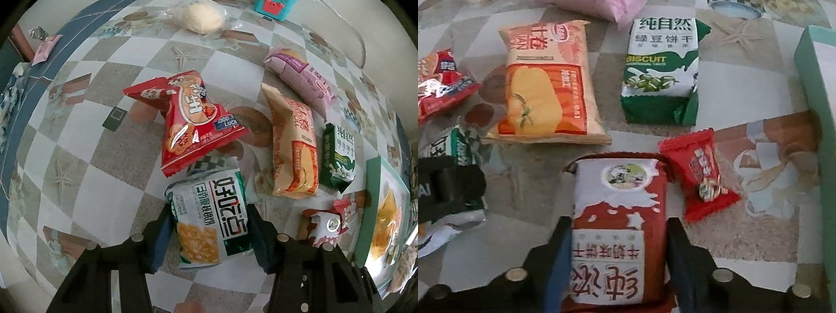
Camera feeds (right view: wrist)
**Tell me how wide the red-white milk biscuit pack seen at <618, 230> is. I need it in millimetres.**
about 38 mm

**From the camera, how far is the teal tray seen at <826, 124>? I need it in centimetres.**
about 11.5 cm

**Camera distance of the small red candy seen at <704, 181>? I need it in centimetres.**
about 12.1 cm

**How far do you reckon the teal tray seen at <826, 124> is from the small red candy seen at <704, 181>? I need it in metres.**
about 0.080 m

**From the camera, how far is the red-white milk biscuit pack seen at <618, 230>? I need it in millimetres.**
about 106 mm

